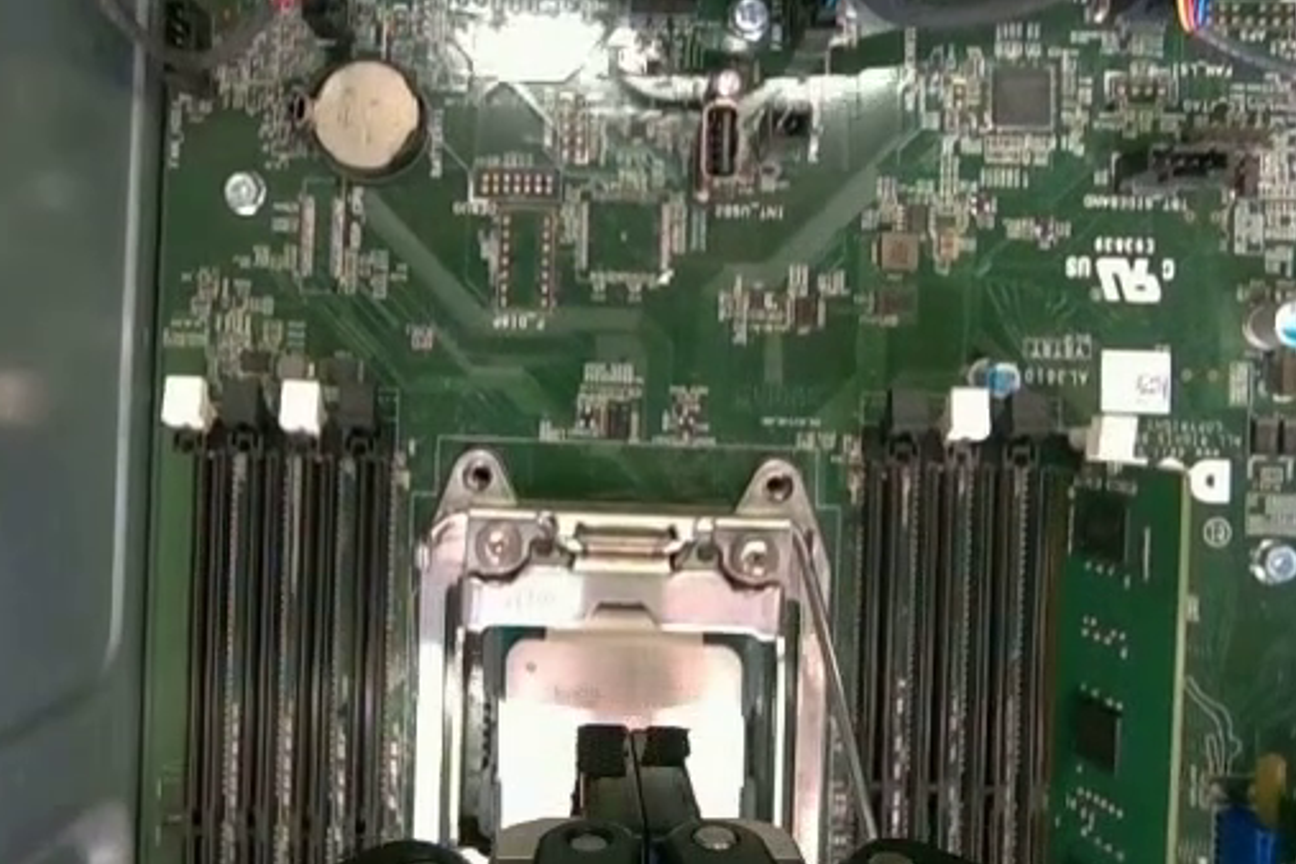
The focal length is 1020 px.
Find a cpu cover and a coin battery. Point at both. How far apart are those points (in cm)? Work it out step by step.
Cpu cover: pixel (607, 555), depth ≈ 18.3 cm
Coin battery: pixel (369, 121), depth ≈ 18.6 cm
Gap across the image ≈ 9.0 cm
Depth gap = 18.6 - 18.3 = 0.3 cm
Total distance = √(gap across the image² + depth gap²) = √(9.0² + 0.3²) = 9.0 cm
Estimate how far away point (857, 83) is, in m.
0.190
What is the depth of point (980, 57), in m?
0.190
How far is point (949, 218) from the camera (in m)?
0.189
